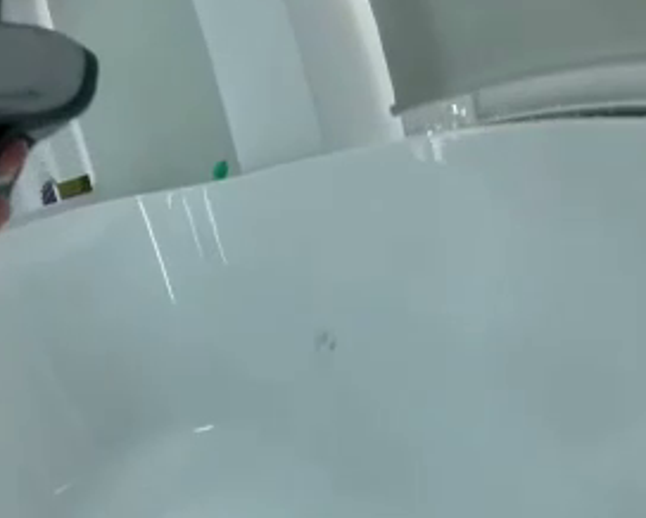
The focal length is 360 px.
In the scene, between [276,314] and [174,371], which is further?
[174,371]

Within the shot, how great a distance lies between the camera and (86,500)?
1.370 feet

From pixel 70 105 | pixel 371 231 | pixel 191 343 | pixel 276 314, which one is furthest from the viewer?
pixel 191 343

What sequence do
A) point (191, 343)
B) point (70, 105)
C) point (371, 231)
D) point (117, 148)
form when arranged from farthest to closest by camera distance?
point (117, 148), point (191, 343), point (371, 231), point (70, 105)

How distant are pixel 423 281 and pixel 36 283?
2.101 ft

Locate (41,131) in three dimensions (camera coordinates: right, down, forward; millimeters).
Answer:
(-92, -52, 108)

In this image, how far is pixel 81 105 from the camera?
10.6 cm

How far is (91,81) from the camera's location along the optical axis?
4.15 inches

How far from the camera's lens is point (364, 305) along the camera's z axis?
1.264 feet

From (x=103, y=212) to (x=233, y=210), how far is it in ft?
1.081

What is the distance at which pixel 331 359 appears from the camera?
41.9cm

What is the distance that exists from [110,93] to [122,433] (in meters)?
1.241

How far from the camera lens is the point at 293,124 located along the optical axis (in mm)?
539

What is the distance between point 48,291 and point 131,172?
0.807m

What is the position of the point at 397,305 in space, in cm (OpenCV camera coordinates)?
(7.4, 4.3, 36.0)

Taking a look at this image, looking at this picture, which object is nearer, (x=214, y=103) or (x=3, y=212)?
(x=3, y=212)

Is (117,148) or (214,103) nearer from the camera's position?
(214,103)

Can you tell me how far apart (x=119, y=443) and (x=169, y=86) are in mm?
940

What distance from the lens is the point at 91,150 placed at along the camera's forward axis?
4.850 ft

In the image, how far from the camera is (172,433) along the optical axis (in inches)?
22.02

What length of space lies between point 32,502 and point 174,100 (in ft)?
3.374

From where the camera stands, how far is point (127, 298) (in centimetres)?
59.7

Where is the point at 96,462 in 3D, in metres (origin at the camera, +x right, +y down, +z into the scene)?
(-0.408, 0.340, 0.488)
